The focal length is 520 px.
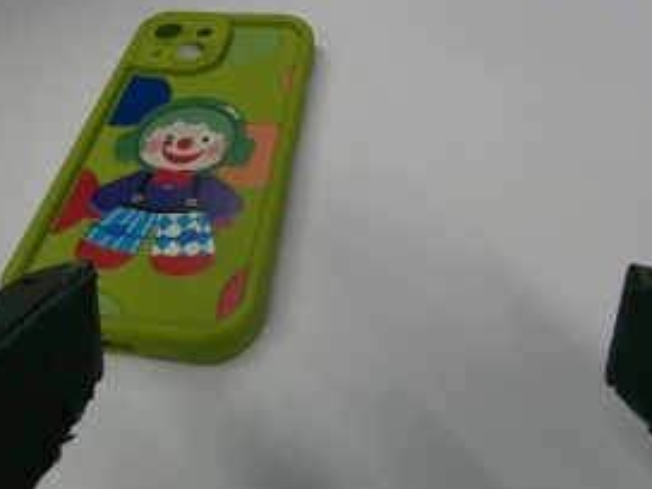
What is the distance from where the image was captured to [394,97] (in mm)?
204

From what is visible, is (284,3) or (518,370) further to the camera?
(284,3)

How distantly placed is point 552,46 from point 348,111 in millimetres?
95

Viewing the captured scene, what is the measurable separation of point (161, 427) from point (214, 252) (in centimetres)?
4.9

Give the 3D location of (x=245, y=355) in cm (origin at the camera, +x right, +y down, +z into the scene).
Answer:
(-2.2, 3.1, 14.3)

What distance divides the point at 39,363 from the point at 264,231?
9.0cm

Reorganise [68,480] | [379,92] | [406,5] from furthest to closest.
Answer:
1. [406,5]
2. [379,92]
3. [68,480]

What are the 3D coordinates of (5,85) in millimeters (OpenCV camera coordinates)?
(-138, -69, 217)

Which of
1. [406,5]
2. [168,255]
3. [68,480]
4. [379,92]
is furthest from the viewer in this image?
[406,5]

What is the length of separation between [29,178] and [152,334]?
9.2 centimetres

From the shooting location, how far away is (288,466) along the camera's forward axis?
0.13m

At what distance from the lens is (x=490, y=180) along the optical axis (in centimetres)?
17.8

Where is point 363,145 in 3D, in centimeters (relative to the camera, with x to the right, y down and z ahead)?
(1.3, -3.6, 18.9)

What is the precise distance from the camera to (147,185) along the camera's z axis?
16.6cm

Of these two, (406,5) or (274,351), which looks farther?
(406,5)

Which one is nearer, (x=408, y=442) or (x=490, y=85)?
(x=408, y=442)

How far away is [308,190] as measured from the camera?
17.7 centimetres

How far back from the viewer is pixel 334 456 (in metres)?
0.13

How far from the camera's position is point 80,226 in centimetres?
15.6

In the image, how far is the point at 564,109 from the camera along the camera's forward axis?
0.20 m

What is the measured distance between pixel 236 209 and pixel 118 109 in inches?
2.72

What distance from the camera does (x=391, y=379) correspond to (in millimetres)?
138
